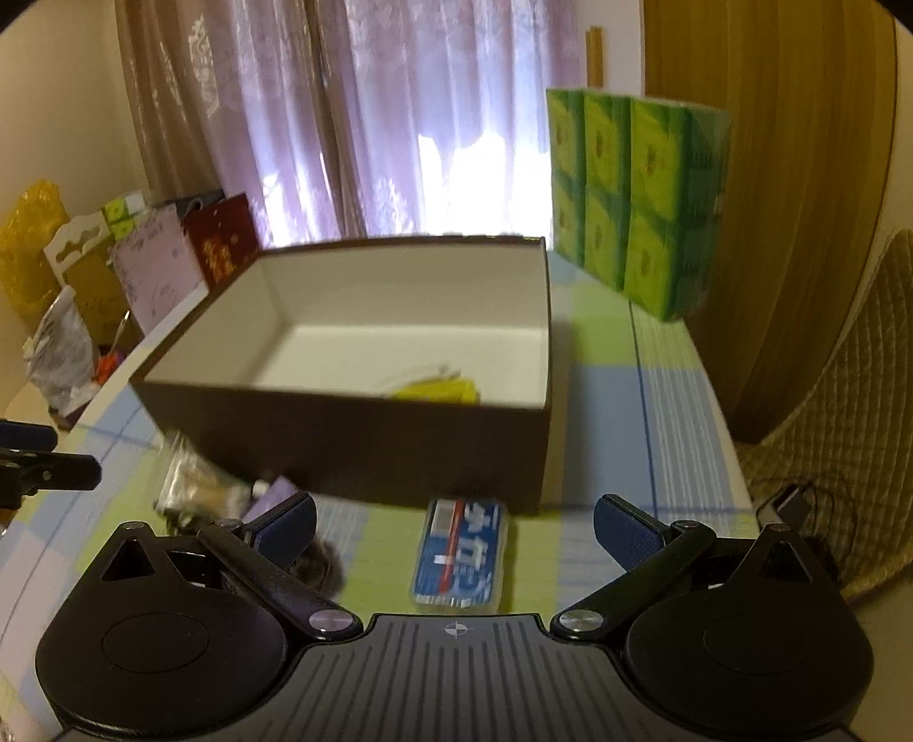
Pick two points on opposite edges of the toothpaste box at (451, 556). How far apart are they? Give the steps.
True span ≈ 5.4 cm
Edges: (417, 553), (503, 561)
Span in pixels = sqrt((503 - 417)^2 + (561 - 553)^2) = 86 px
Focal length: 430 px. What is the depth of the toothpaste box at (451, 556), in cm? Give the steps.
Distance from the camera = focal length * true span / span in pixels = 430 * 5.4 / 86 = 27.0 cm
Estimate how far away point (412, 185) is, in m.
1.336
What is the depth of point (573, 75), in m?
1.011
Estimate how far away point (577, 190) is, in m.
0.511
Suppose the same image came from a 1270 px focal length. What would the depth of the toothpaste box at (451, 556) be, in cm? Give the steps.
Distance from the camera = focal length * true span / span in pixels = 1270 * 5.4 / 86 = 79.7 cm
